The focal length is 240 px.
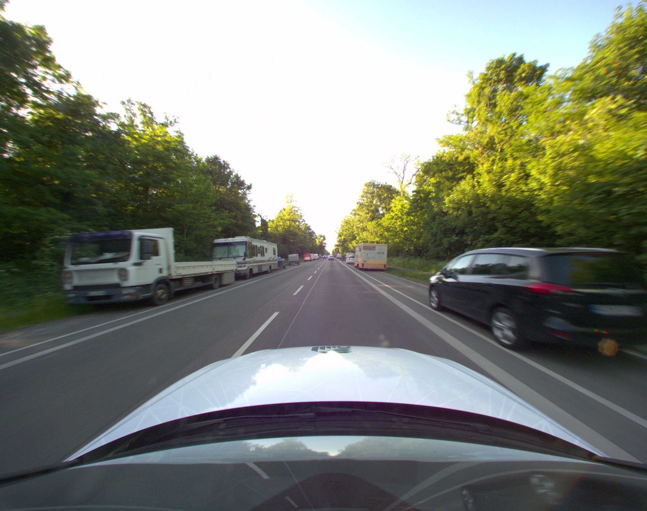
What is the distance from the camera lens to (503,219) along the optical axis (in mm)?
14481

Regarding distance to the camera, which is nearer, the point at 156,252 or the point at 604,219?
the point at 156,252

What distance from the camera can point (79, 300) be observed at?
7.44 meters

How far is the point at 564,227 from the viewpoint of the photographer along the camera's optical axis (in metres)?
11.3

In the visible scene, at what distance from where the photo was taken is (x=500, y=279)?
13.7 feet

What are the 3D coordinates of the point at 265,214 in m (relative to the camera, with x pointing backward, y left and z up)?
(-59.45, 15.42, 9.57)

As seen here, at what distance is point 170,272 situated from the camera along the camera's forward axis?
917cm

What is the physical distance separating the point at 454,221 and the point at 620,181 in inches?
342

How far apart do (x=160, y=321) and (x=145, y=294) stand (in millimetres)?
2438

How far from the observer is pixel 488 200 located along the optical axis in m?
15.3

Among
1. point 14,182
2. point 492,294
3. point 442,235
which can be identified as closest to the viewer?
point 492,294

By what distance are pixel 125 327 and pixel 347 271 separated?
17531mm

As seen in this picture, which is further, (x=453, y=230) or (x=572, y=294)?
(x=453, y=230)

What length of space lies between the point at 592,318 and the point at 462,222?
47.8ft

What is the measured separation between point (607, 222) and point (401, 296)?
898cm

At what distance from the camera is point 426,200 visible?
2450 cm

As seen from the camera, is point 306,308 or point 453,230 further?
point 453,230

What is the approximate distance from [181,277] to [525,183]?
1846cm

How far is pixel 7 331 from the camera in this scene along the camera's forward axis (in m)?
5.86

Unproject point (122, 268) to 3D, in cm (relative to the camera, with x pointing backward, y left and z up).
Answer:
(-745, 633, -43)

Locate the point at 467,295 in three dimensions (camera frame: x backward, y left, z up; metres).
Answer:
(-5.02, -2.89, -0.85)

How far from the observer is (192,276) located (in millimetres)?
10625

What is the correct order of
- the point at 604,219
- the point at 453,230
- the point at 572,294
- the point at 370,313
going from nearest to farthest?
1. the point at 572,294
2. the point at 370,313
3. the point at 604,219
4. the point at 453,230
